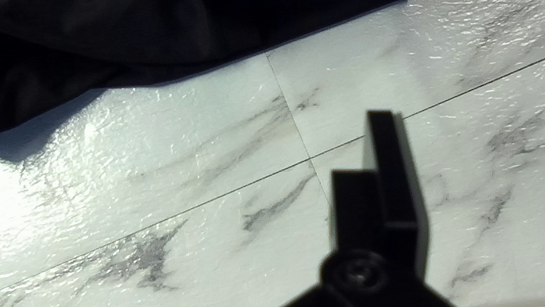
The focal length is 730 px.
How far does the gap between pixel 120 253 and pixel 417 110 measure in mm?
261

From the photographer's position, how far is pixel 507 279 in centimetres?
55.4

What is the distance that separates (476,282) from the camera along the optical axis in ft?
1.828

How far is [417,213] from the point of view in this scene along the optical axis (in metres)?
0.113

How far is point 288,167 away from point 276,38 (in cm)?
10.4

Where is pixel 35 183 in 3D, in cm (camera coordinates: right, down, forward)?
(-19.1, 2.4, 60.2)

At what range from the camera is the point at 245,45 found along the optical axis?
0.582m

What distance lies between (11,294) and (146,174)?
14.4 cm

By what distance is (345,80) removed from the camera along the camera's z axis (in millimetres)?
581

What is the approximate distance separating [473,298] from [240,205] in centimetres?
19.2

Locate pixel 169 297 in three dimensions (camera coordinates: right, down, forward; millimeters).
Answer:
(-81, 113, 582)

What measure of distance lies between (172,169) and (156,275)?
85 mm

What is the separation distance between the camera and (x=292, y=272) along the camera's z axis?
57.3cm

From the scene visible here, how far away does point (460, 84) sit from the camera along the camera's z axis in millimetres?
571

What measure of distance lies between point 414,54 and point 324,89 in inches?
3.01

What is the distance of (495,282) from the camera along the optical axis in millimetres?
555

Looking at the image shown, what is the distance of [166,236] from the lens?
0.587m

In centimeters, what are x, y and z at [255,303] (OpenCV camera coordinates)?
(-1.3, 11.6, 57.5)
